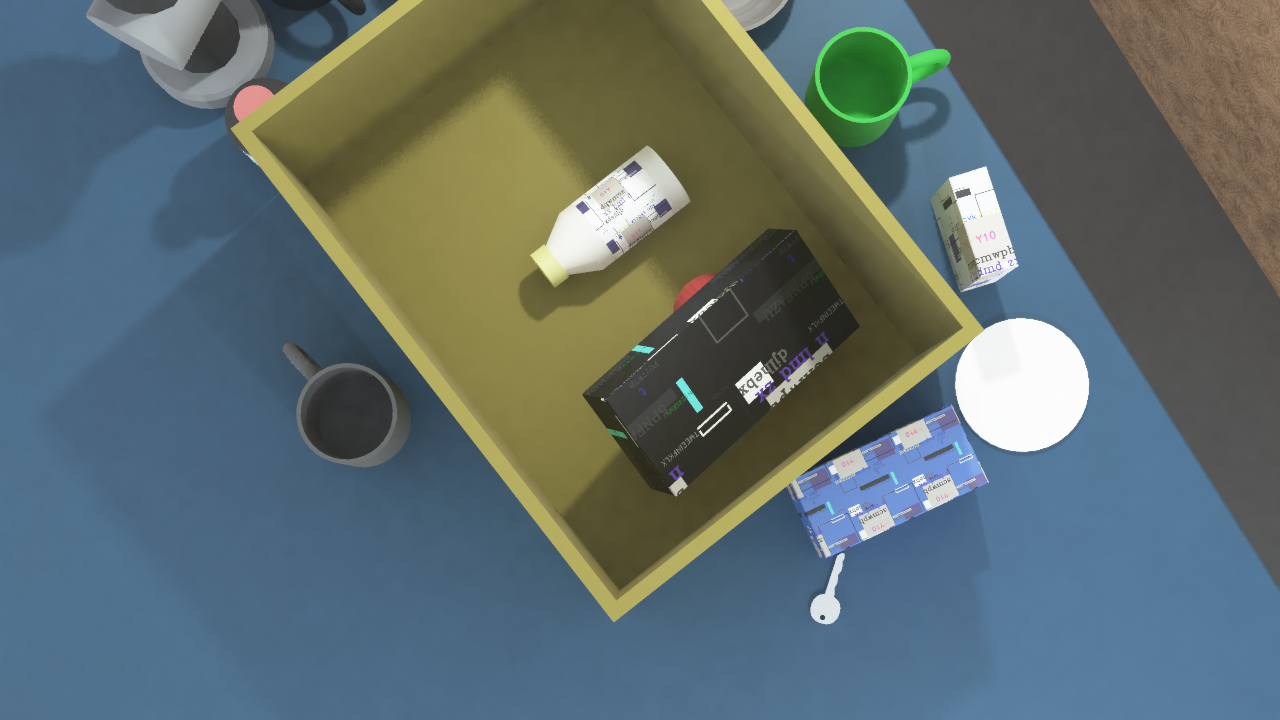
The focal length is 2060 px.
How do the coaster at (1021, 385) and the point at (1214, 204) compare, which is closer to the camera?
The coaster at (1021, 385).
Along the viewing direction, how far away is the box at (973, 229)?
1.44m.
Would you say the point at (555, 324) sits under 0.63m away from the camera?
No.
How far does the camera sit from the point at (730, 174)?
1.54m.
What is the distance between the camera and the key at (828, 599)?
1.51m.
